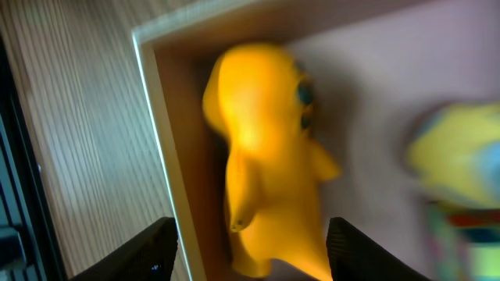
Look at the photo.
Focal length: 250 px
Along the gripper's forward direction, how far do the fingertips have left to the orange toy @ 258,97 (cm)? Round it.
6 cm

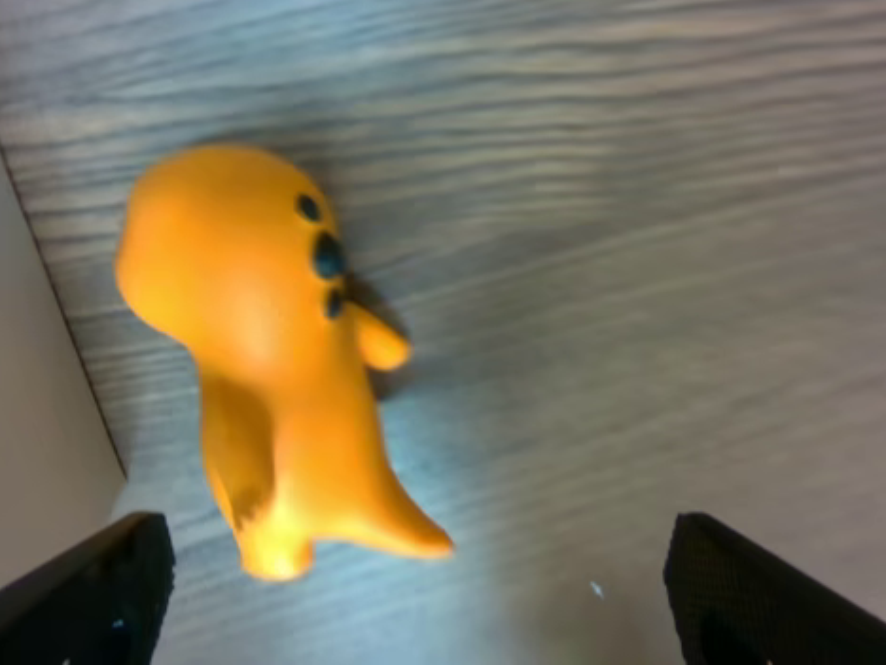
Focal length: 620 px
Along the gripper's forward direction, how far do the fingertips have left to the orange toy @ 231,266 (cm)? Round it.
8 cm

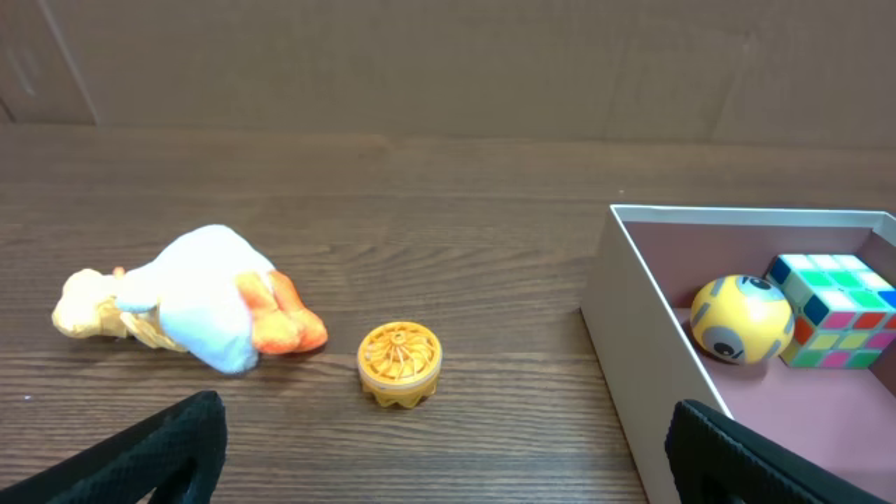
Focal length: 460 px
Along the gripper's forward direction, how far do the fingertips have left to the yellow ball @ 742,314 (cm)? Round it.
16 cm

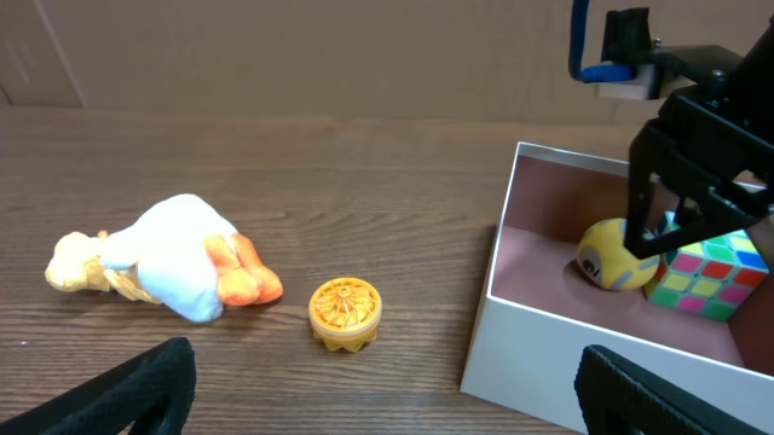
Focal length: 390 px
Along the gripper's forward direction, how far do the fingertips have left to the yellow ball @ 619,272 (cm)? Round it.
18 cm

